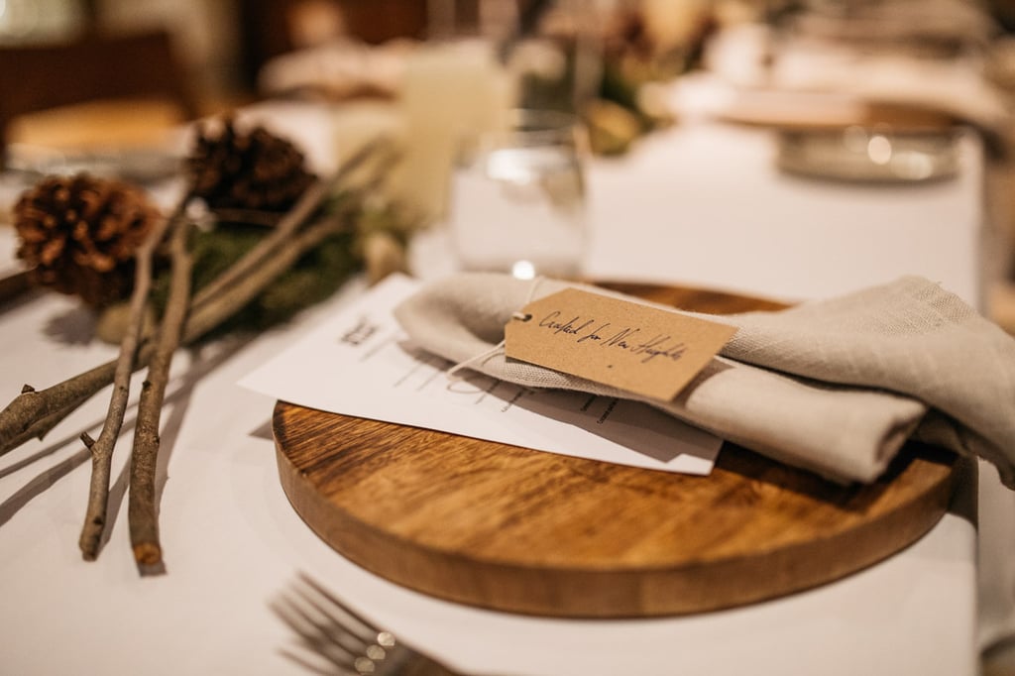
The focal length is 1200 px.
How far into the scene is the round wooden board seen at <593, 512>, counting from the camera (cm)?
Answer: about 43 cm
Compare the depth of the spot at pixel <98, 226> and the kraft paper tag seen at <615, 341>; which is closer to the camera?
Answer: the kraft paper tag seen at <615, 341>
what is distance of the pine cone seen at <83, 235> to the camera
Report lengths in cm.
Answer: about 60 cm
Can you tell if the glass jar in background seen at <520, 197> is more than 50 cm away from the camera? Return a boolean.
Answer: true
